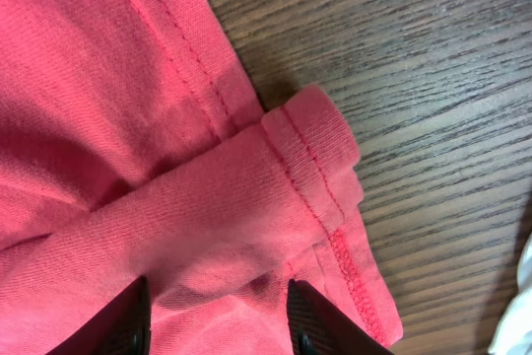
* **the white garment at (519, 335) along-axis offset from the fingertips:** 2.4 centimetres
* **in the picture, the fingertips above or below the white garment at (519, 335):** above
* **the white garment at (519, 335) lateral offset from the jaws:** 12.5 centimetres right
